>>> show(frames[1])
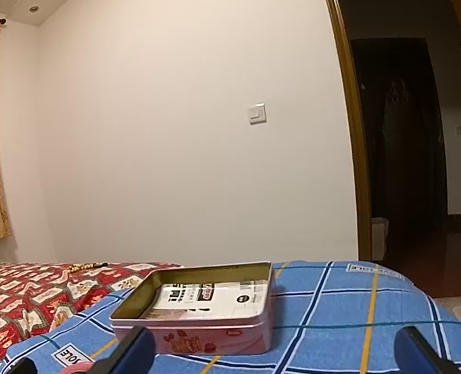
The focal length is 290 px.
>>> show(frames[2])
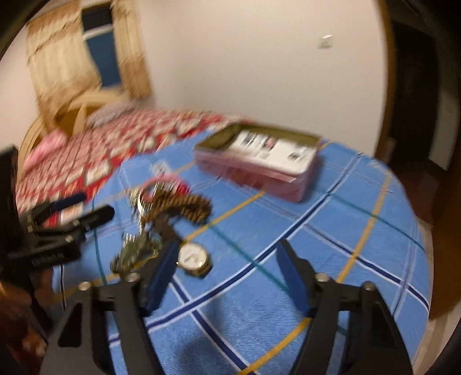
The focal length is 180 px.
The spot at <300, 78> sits 3 ft from the camera.
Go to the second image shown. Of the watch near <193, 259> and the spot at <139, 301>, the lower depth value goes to the spot at <139, 301>.
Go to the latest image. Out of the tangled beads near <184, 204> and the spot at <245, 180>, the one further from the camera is the spot at <245, 180>.
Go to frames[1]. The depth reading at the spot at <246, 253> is 5 ft.
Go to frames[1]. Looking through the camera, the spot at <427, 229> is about 8 ft away.
